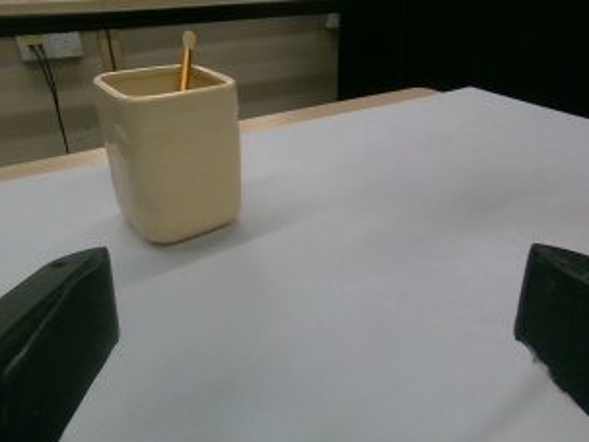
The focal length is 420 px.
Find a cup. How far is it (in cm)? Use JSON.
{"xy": [170, 127], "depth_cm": 26.5}
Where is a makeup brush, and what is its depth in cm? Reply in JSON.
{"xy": [189, 37], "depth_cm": 32.2}
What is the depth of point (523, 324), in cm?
8.1
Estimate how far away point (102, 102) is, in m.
0.282
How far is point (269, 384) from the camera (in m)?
0.213
